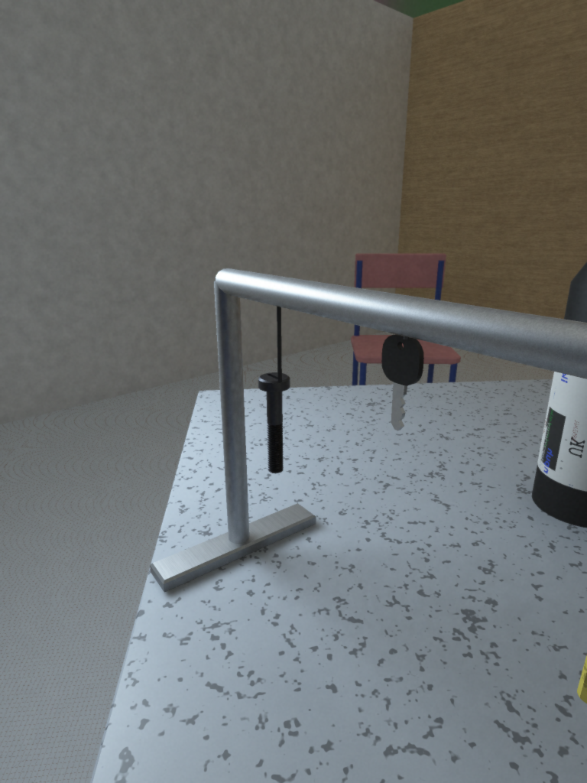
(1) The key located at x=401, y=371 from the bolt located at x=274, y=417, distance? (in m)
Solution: 0.130
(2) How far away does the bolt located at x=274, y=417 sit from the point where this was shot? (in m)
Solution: 0.355
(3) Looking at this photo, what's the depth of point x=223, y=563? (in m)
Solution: 0.429
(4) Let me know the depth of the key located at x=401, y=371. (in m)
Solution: 0.248
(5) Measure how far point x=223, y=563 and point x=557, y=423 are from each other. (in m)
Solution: 0.348
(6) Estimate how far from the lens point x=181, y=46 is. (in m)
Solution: 2.693
